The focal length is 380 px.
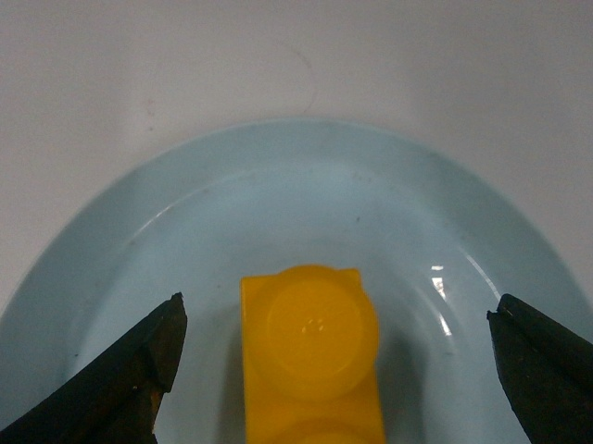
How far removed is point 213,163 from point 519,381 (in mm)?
114

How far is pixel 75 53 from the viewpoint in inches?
6.63

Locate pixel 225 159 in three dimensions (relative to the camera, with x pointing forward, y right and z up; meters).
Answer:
(0.138, -0.029, 0.027)

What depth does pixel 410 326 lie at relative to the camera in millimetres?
129

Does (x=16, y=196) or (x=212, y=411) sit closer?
(x=212, y=411)

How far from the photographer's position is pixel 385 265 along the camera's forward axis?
0.448ft

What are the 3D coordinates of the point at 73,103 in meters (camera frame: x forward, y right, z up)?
(0.158, -0.097, 0.055)

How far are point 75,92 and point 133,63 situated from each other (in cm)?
2.8

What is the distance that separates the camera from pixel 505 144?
0.555ft

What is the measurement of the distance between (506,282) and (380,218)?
0.161ft

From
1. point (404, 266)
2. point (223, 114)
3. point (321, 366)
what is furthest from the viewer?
point (223, 114)

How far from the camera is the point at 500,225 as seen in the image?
0.133 meters

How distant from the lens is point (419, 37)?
0.622 feet

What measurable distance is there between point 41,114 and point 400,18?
17.4 cm

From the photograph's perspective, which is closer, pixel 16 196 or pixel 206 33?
pixel 16 196

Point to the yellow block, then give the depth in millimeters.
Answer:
(310,356), 74 millimeters

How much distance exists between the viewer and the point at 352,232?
0.140m

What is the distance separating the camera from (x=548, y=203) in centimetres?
15.8
